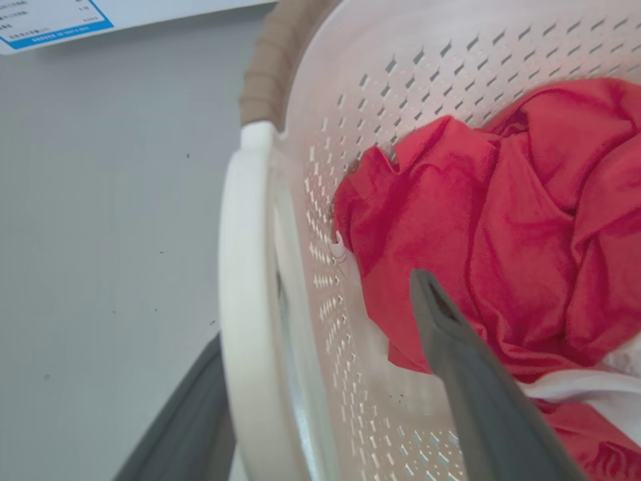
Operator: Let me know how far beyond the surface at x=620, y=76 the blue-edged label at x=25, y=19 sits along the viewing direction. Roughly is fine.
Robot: Roughly 2 inches.
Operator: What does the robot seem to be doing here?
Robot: It seems to be gripping or reaching for the rim of a white laundry-style basket, perhaps to move it.
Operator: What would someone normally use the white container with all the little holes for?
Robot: It is normally used for holding or carrying things such as laundry.
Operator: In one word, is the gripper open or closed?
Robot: Open
